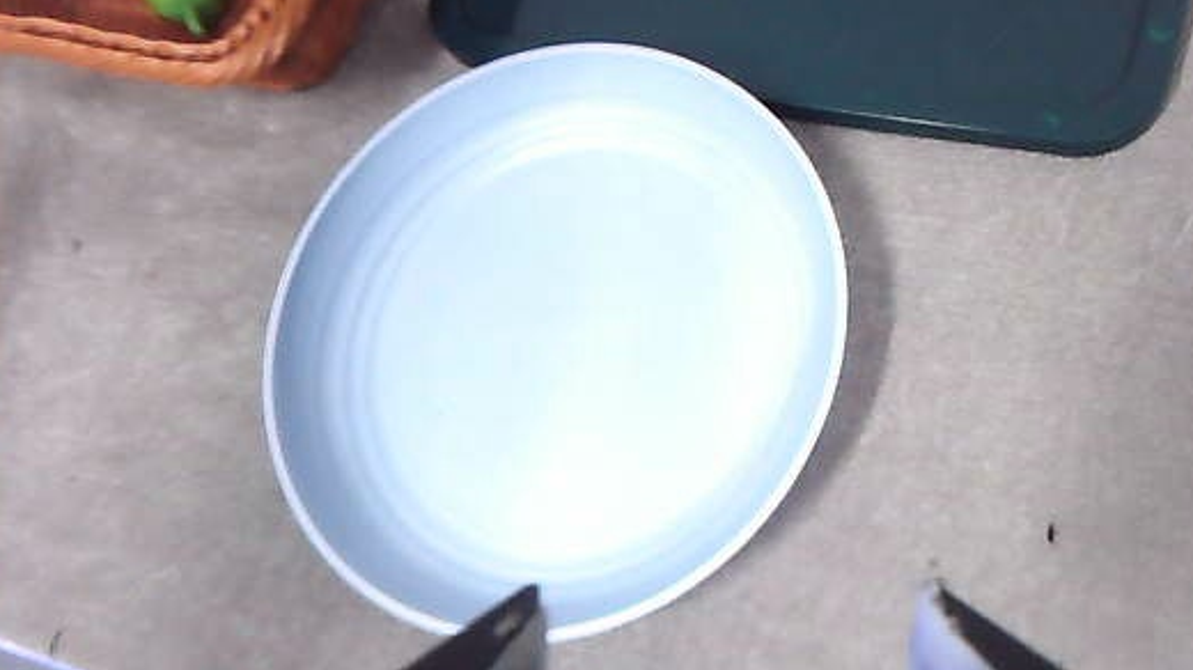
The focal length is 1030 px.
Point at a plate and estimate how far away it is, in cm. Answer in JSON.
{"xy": [558, 317], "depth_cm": 35.5}
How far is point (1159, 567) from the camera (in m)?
0.29
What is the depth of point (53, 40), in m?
0.35
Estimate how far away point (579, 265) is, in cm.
35.8
